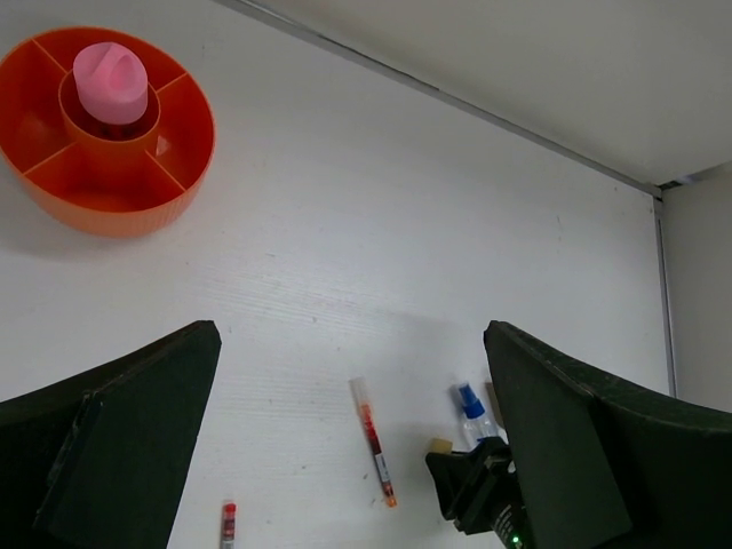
The sideways correction needed to align the end effector with the blue-capped bottle seen at (478, 428) is 13.4 cm to the right.
In the gripper's forward direction, the gap from the tips to the blue-capped bottle seen at (478, 428) measures 11.2 cm.
